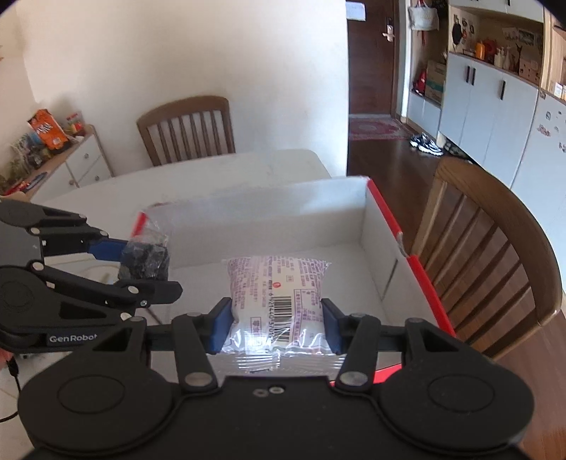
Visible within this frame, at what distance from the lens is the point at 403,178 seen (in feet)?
5.947

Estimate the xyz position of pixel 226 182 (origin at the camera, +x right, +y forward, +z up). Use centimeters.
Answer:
(-10.3, 51.7, 12.1)

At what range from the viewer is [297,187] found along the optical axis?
0.297 meters

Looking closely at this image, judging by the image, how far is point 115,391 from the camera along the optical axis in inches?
1.77

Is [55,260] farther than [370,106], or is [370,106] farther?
[370,106]

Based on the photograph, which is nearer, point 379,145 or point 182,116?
point 182,116

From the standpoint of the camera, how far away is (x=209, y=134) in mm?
1157

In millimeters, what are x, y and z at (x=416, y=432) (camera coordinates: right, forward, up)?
(27, 36, -37)

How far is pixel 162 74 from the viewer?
0.937m

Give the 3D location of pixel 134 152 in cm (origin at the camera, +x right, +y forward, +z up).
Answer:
(-75.8, 118.8, 47.6)

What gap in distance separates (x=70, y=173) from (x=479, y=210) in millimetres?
1463

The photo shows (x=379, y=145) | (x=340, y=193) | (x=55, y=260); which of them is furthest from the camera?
(x=379, y=145)

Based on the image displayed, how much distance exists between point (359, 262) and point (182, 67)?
3.725ft

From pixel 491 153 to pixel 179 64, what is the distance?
81.33 inches

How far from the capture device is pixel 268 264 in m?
0.148

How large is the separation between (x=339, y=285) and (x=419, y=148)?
7.603 feet

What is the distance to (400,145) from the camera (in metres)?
2.189

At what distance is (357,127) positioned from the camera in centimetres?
246.4

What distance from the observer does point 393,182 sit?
1.783 metres

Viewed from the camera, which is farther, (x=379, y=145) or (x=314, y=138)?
(x=379, y=145)

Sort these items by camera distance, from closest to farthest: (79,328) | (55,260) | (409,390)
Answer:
(409,390) → (79,328) → (55,260)

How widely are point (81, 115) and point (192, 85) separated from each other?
2.088 feet

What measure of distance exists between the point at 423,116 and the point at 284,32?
2.008 metres
